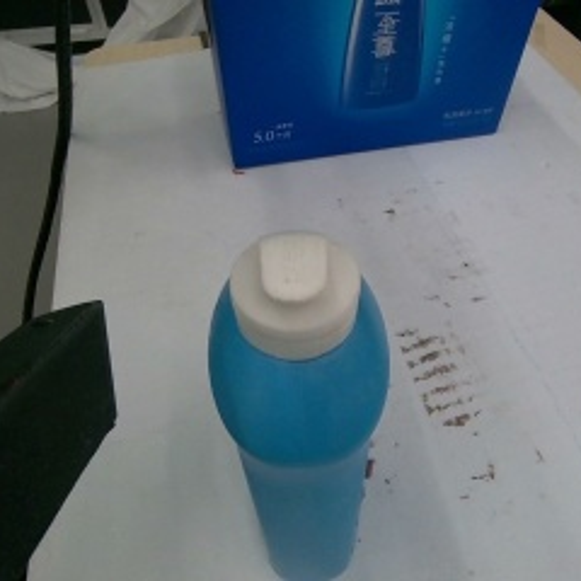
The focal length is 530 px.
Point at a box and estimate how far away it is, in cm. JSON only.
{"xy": [357, 76], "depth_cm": 41.0}
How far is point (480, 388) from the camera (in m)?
0.322
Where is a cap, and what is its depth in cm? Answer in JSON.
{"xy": [296, 279], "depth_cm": 11.8}
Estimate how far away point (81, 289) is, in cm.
37.3
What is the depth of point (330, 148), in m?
0.459
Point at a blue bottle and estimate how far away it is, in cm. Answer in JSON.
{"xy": [298, 369], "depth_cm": 13.1}
